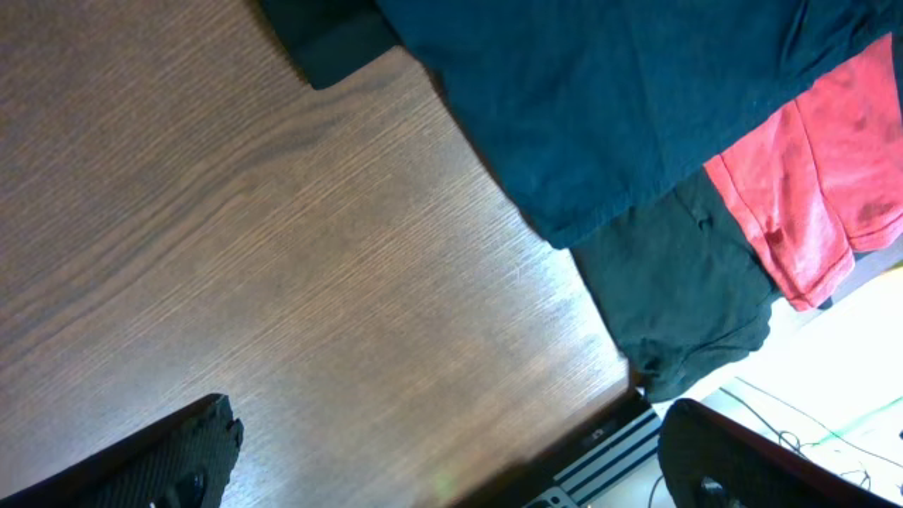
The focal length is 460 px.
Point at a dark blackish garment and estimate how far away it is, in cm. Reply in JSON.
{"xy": [682, 288], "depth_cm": 34.0}
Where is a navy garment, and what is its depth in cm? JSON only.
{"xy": [607, 91], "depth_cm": 25.9}
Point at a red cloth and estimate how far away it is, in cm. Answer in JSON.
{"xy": [807, 177], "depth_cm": 31.5}
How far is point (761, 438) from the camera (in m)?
0.073
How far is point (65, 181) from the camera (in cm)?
23.5
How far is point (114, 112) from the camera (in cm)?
22.9
